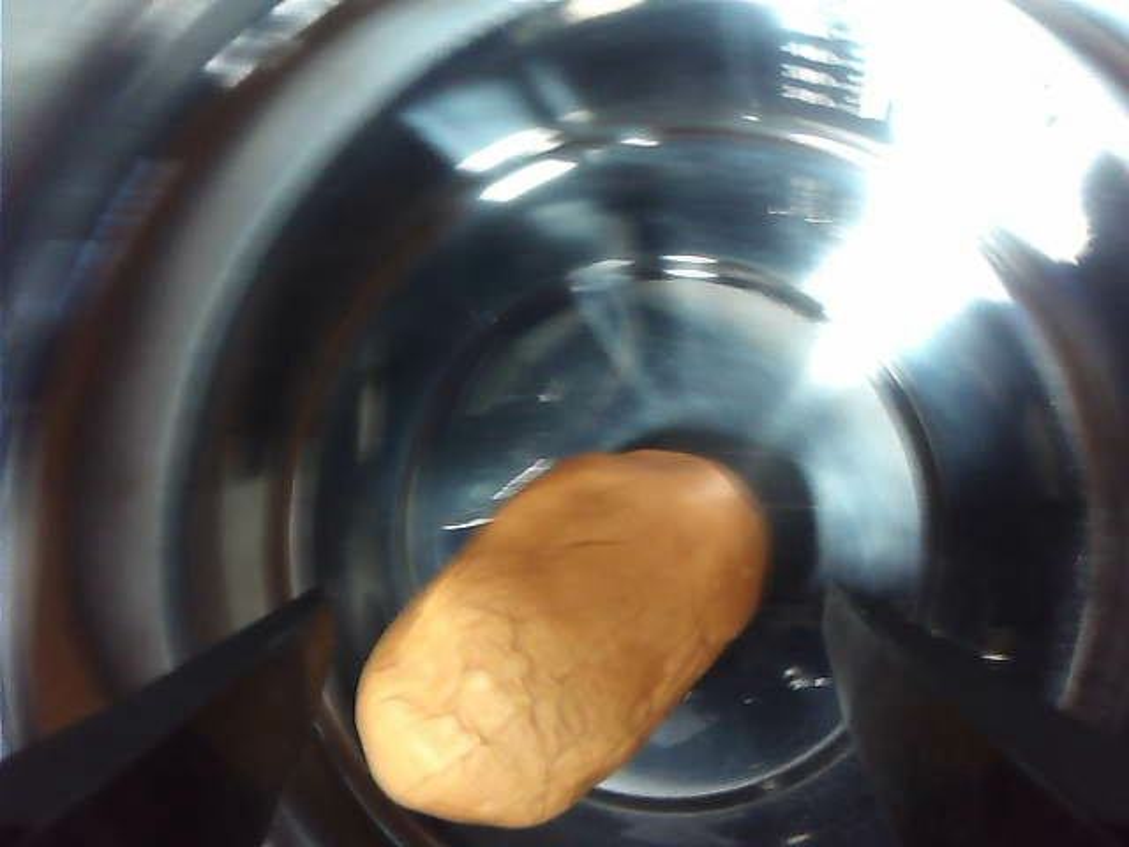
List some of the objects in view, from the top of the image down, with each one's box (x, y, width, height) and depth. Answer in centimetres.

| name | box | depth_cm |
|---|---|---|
| shiny metal pot | [0, 0, 1129, 845] | 18.2 |
| brown bread roll | [356, 450, 411, 378] | 13.4 |

